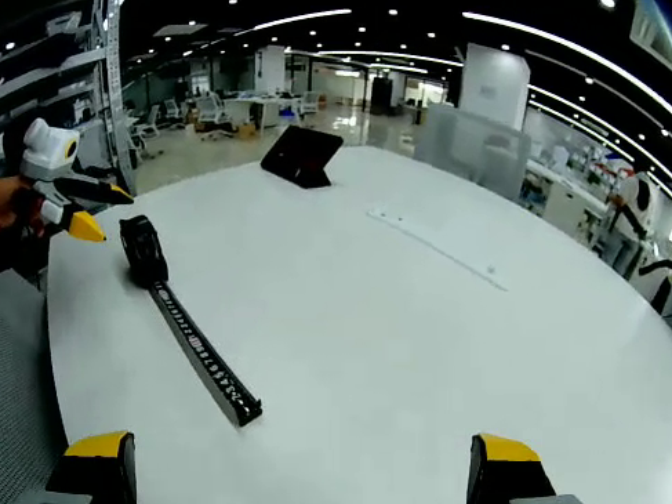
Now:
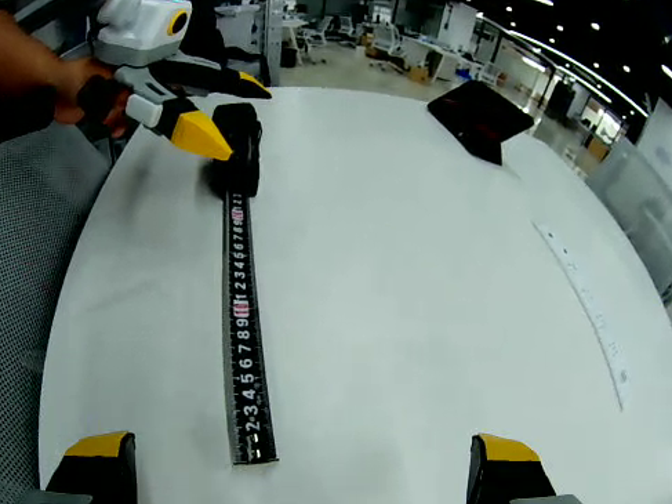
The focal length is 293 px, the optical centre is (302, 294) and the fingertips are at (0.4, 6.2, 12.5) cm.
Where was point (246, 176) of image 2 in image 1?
[158, 267]
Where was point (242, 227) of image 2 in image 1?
[171, 300]
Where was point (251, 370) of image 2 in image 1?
[237, 391]
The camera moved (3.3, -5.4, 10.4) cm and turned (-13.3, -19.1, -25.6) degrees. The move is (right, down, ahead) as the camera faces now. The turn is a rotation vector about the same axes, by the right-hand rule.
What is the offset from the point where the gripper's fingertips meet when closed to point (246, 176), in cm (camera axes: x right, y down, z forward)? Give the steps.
Match in image 1: (158, 267)
Lens distortion: too large to triangulate
Depth by eye ≈ 26.0 cm
Right of the camera ≈ -5.3 cm
Down from the camera ≈ -11.3 cm
Offset = (right, down, depth) − fingertips = (-5.3, -11.3, 26.0) − (0.4, 6.2, 12.5) = (-5.7, -17.5, 13.5) cm
Between the fingers? no
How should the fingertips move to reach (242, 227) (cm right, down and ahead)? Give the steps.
Match in image 1: (171, 300)
Lens distortion: too large to triangulate
Depth by eye ≈ 24.5 cm
Right of the camera ≈ -5.2 cm
Down from the camera ≈ -5.8 cm
Offset = (right, down, depth) − fingertips = (-5.2, -5.8, 24.5) − (0.4, 6.2, 12.5) = (-5.6, -12.0, 12.0) cm
Between the fingers? no
